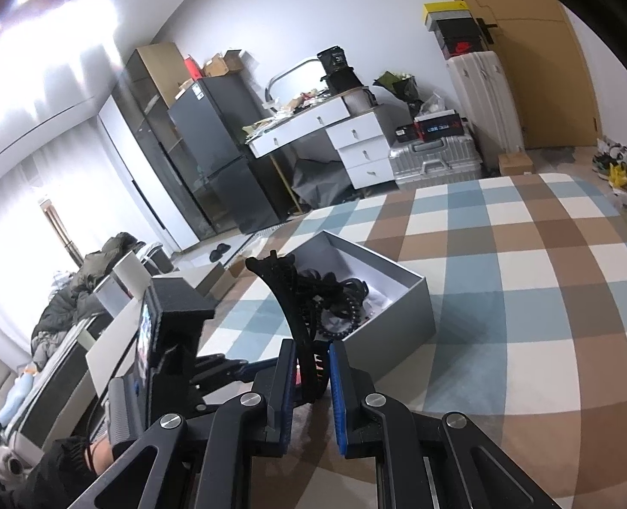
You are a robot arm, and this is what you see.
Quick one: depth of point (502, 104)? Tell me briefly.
Around 1.0 m.

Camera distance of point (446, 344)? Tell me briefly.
Somewhere near 0.2 m.

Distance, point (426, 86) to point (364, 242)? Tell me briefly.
1.7 m or so.

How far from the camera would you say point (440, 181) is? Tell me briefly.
1.2 m from the camera.

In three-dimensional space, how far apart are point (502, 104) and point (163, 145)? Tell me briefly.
Roughly 2.8 m in a straight line.

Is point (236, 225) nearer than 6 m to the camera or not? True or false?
True

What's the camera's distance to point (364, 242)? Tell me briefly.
About 0.4 m.

